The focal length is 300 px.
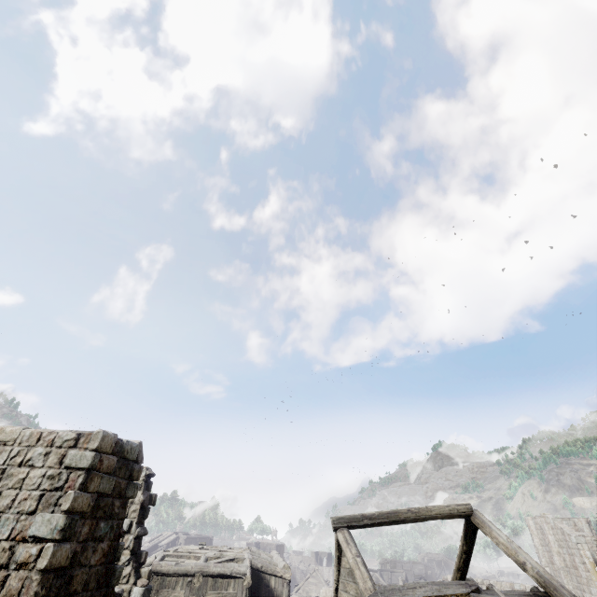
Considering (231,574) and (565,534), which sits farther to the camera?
(565,534)

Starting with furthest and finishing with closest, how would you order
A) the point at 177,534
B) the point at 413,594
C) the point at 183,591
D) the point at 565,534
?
the point at 177,534
the point at 565,534
the point at 183,591
the point at 413,594

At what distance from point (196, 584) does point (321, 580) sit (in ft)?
128

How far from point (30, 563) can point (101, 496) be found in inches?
56.0

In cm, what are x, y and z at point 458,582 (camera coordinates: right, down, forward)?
(418, 743, 781)

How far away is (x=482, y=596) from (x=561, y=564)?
34510 mm

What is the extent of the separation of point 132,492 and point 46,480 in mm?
2141

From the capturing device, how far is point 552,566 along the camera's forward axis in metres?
30.9

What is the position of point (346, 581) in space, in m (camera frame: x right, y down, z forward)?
(1.59, 9.36, 9.87)

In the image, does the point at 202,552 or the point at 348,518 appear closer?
the point at 348,518

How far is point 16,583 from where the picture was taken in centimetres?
544

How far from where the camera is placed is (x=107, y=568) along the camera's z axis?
23.0ft

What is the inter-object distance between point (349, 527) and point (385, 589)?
2956 mm

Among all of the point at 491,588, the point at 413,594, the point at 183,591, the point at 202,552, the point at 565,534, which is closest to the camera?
the point at 413,594

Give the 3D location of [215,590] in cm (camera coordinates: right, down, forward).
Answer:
(-382, 1335, 1367)

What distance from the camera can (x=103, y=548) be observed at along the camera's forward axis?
22.6 feet

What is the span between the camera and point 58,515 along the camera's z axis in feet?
19.6

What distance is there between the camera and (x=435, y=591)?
7.48m

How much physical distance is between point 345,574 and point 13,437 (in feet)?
34.8

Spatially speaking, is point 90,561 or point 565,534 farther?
point 565,534

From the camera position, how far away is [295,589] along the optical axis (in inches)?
1722

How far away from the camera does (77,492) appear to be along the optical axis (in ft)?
20.4

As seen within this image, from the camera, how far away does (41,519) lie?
596cm
